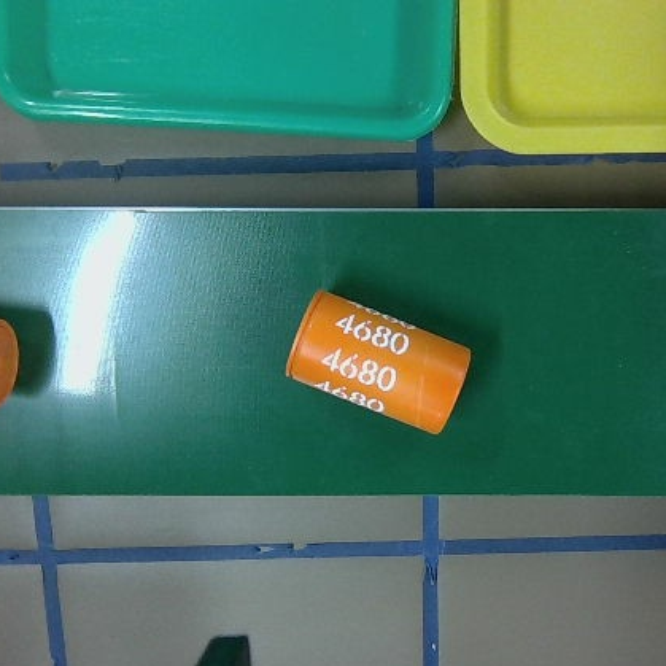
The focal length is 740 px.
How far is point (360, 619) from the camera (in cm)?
48.0
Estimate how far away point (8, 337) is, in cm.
37.0
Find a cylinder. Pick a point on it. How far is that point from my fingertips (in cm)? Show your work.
Where the fingertips would meet: at (470, 647), depth ≈ 16.0 cm
Cylinder: at (355, 353), depth ≈ 35.0 cm
Forward = object depth − fingertip depth = 35.0 − 16.0 = 19.0 cm
Right of the fingertips ≈ -4.1 cm
Down from the fingertips ≈ -7.1 cm
Distance = √(forward² + right² + down²) = √(19.0² + (-4.1)² + (-7.1)²) = 20.7 cm
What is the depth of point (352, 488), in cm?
39.0
